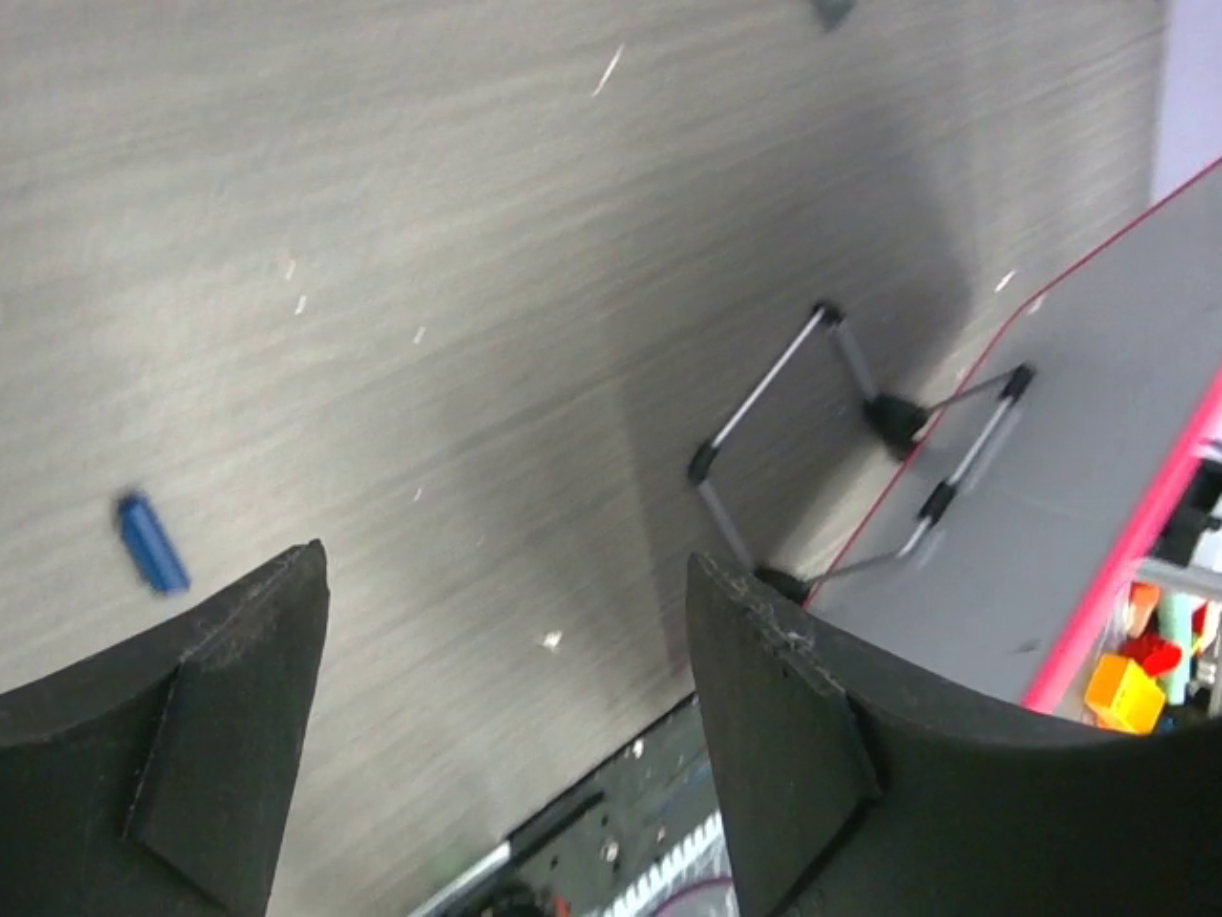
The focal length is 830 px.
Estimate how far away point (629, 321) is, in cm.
43.9
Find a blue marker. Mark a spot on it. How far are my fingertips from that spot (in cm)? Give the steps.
Where the fingertips would meet: at (503, 563), depth ≈ 14.9 cm
Blue marker: at (144, 533), depth ≈ 31.4 cm
Forward = object depth − fingertip depth = 31.4 − 14.9 = 16.5 cm
Right of the fingertips ≈ -14.0 cm
Down from the fingertips ≈ 0.9 cm
Total distance = √(forward² + right² + down²) = √(16.5² + (-14.0)² + 0.9²) = 21.7 cm
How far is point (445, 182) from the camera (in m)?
0.358
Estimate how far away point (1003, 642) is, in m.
0.287
